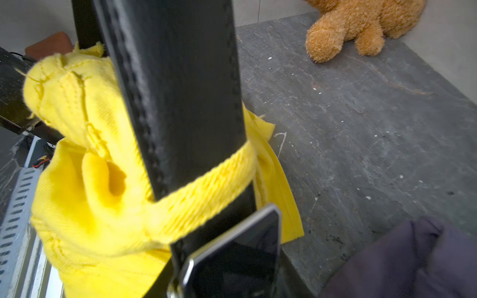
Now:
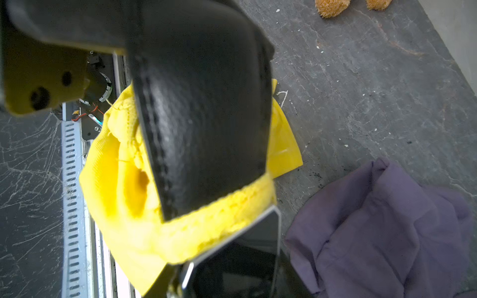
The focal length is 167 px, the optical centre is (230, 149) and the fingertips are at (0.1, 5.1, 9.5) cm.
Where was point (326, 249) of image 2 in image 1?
out of view
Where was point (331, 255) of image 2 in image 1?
out of view
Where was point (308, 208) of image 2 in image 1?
[331, 292]
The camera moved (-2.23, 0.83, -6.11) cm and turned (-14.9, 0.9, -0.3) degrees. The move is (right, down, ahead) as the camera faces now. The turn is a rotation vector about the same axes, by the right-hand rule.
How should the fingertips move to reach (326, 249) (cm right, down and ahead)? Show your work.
Same point in image 1: out of view, so can't triangulate
Depth ≈ 27.3 cm
Right of the camera ≈ 15.9 cm
Down from the camera ≈ 15.3 cm
From the fingertips = (right, down, depth) - fingertips = (15.9, 15.3, 27.3) - (0.1, 5.1, 9.5) = (15.8, 10.2, 17.8) cm
Between the fingers? no
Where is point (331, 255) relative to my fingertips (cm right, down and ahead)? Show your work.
Same point in image 1: out of view, so can't triangulate
Depth ≈ 26.7 cm
Right of the camera ≈ 16.2 cm
Down from the camera ≈ 15.9 cm
From the fingertips = (right, down, depth) - fingertips = (16.2, 15.9, 26.7) - (0.1, 5.1, 9.5) = (16.1, 10.8, 17.2) cm
Between the fingers? no
